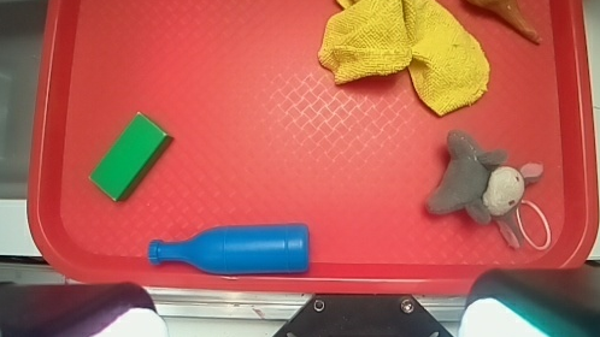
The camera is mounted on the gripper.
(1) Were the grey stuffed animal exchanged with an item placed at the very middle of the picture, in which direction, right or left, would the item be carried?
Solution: Right.
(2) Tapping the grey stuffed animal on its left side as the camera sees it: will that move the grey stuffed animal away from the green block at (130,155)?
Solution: Yes.
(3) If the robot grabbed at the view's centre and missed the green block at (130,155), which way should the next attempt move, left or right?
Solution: Left.
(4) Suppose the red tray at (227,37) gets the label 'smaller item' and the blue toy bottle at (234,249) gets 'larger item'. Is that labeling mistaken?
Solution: Yes.
